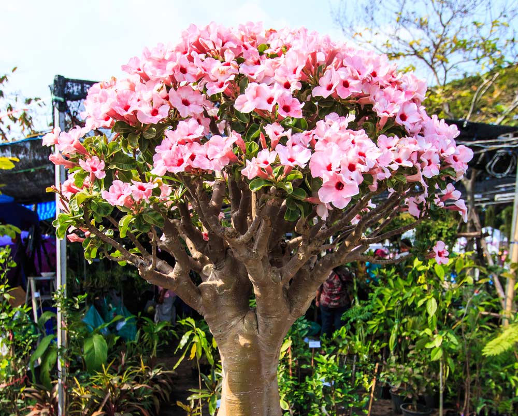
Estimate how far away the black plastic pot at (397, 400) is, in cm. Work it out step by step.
Edge pixels: (395, 391), (399, 414)
Real size ≈ 20.6 cm
Size in pixels = √((399 - 395)² + (414 - 391)²) = 23 px
Focal length ≈ 440 px
Depth = focal length × real size / size in pixels = 440 × 20.6 / 23 = 394.1 cm
